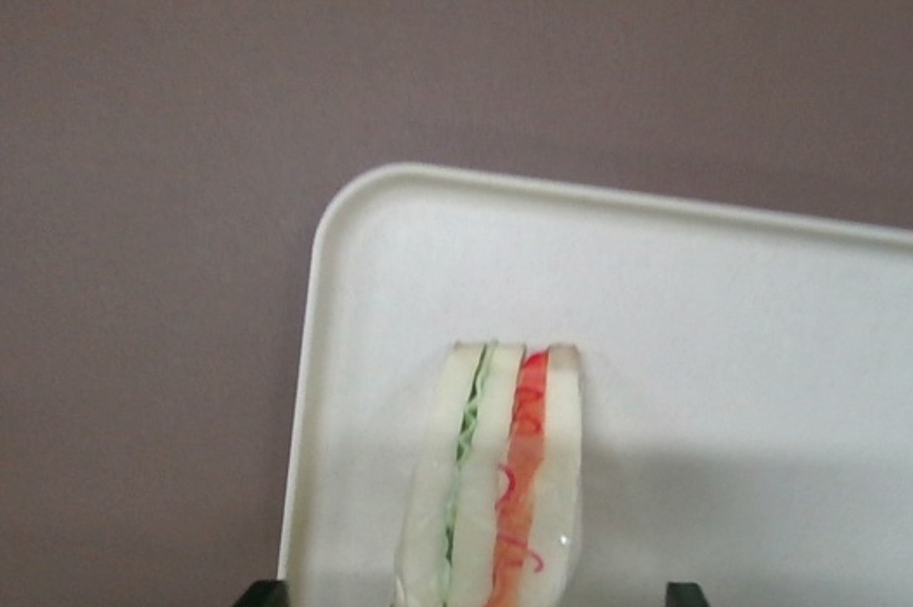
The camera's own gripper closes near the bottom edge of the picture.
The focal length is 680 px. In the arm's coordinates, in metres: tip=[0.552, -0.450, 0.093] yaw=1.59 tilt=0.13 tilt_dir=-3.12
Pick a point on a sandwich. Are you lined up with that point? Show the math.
Sandwich: at (488, 562)
Spot straight below the gripper: (489, 559)
Error right in the image ≈ -0.001 m
Error up in the image ≈ -0.001 m
Image right, in the arm's axes = (cos(yaw), sin(yaw)) = (cos(1.59), sin(1.59)) = (-0.019, 1.000)
Image up, in the arm's axes = (-sin(yaw), cos(yaw)) = (-1.000, -0.019)
Move = error right · image right + error up · image up = -0.001 · (-0.019, 1.000) + (-0.001) · (-1.000, -0.019) = (0.001, -0.001) m
Target = tip + move = (0.552, -0.450) + (0.001, -0.001) = (0.553, -0.451) m
Length of the move = √(0.001² + (-0.001)²) = 0.001 m
Lined up (within 0.02 m)? 0.001 < 0.02, so yes
